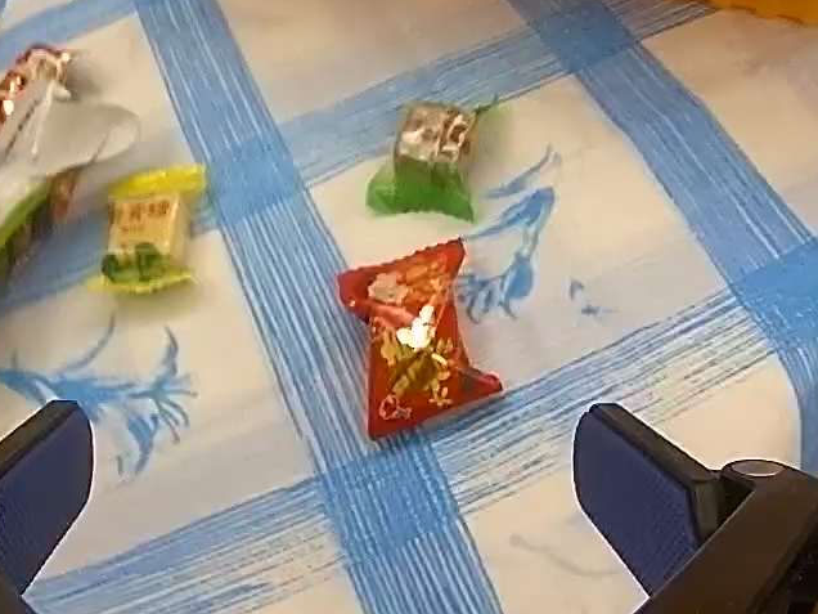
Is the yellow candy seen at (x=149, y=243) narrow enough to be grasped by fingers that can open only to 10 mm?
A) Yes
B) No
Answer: B)
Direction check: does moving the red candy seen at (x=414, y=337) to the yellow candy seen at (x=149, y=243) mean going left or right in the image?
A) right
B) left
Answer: B)
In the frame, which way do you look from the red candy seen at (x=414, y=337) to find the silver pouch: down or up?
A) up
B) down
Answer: A)
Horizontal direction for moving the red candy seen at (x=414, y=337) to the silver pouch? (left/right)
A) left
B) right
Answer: A)
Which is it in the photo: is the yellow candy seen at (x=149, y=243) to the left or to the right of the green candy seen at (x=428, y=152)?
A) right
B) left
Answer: B)
